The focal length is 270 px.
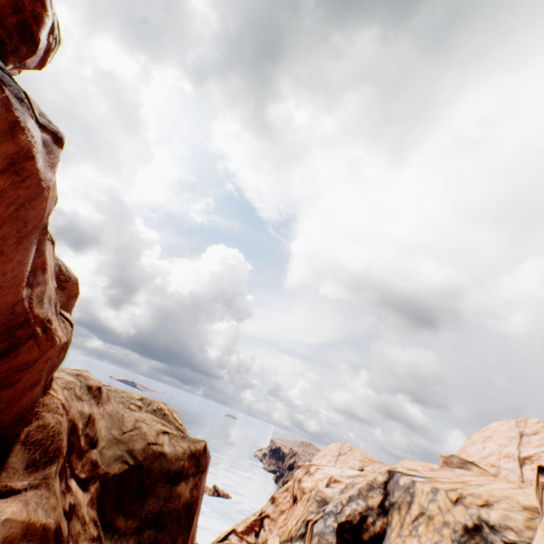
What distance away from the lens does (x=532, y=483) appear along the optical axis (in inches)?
1197

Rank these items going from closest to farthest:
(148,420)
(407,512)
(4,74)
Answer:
(4,74) → (148,420) → (407,512)

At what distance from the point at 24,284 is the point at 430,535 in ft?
75.5

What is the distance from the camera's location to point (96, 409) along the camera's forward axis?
33.6ft

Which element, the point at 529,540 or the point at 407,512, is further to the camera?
the point at 407,512

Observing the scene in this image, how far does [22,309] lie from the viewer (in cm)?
521

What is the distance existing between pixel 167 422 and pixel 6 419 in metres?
9.55

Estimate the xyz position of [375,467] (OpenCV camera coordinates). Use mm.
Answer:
(18688, 35299, 49219)

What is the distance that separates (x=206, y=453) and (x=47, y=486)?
7.03 m

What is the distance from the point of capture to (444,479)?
63.8ft

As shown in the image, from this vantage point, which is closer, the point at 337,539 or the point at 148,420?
the point at 148,420

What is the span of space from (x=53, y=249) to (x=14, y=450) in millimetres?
5225

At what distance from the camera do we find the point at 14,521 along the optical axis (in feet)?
14.0

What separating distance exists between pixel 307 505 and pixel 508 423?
3415 cm

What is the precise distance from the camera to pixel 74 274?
10.5m

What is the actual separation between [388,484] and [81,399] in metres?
23.1

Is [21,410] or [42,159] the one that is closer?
[42,159]

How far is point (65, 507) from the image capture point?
238 inches

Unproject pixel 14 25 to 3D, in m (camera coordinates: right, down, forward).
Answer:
(-4.05, -3.87, 4.27)

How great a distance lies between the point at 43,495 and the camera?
5.03 m

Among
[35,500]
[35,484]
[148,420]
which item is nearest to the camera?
[35,500]

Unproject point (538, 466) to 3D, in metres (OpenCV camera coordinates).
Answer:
(15.61, 11.37, 15.93)

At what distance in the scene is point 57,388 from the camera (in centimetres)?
781
